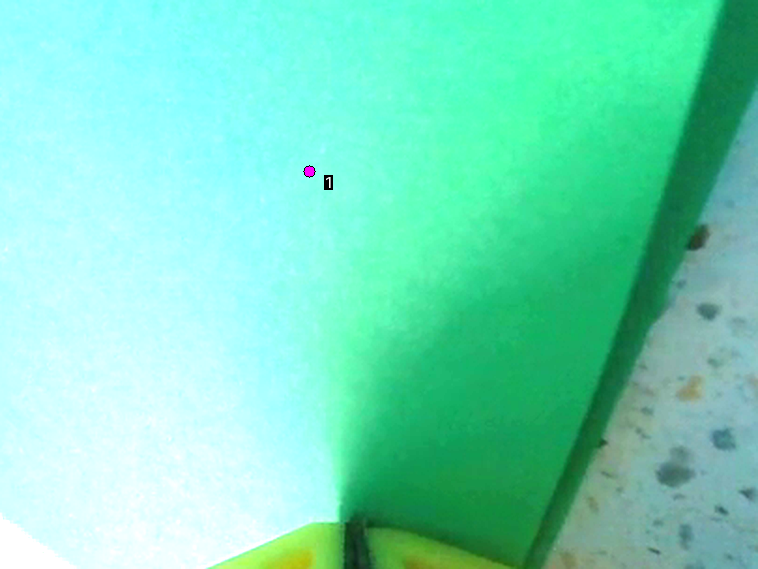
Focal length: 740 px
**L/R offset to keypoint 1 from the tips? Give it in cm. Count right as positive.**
-0.5

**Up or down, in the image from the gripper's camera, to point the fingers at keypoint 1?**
up

